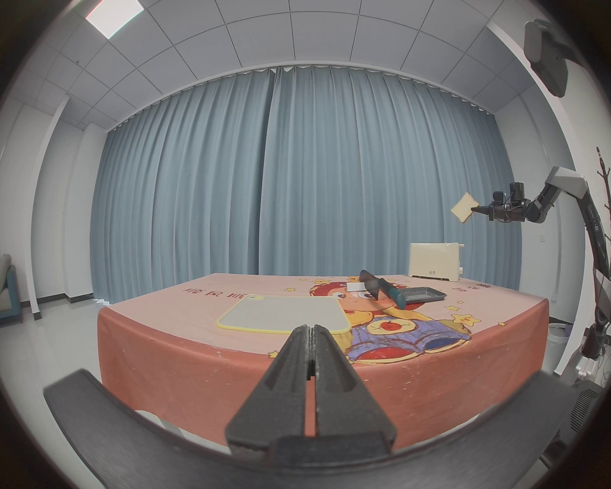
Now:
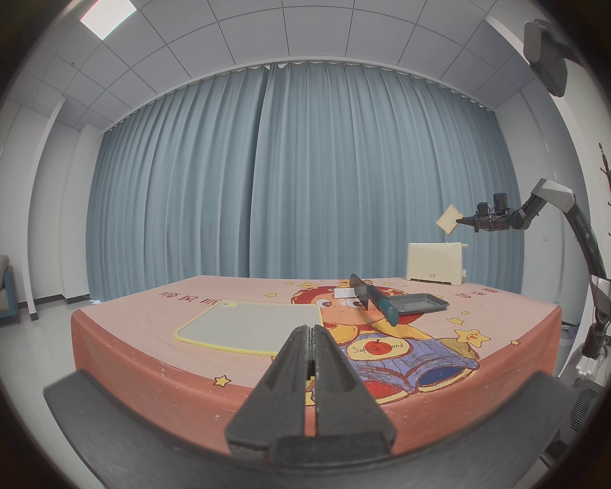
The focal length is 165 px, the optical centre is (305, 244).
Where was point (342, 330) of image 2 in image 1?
[359, 315]
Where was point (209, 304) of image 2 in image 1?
[237, 298]
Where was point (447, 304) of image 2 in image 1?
[445, 295]
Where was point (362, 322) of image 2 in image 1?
[375, 309]
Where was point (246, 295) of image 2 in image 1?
[267, 290]
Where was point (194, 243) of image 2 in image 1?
[203, 242]
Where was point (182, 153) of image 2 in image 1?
[190, 154]
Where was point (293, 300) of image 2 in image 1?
[311, 293]
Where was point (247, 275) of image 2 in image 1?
[259, 273]
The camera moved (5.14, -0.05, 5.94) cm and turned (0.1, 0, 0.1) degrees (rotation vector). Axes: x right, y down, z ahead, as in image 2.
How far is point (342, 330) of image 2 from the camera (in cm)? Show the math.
Same point in image 1: (359, 315)
Lens distortion: too large to triangulate
Depth by eye: about 26.9 cm
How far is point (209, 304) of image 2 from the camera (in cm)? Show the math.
Same point in image 1: (237, 298)
Lens distortion: too large to triangulate
Depth by eye: about 36.7 cm
